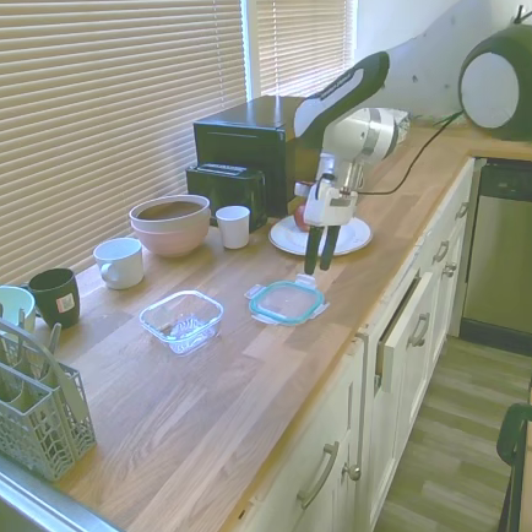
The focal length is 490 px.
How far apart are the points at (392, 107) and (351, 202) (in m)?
0.365
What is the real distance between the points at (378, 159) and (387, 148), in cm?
2.7
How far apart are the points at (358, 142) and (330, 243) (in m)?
0.260
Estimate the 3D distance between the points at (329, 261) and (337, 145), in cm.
28.6
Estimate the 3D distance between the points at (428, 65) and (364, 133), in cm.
21.6
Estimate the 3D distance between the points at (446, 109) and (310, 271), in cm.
40.7
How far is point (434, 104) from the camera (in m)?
0.617
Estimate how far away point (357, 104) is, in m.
0.684
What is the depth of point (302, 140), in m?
0.806
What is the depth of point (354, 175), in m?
0.910
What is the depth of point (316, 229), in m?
0.904
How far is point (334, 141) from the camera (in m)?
0.798
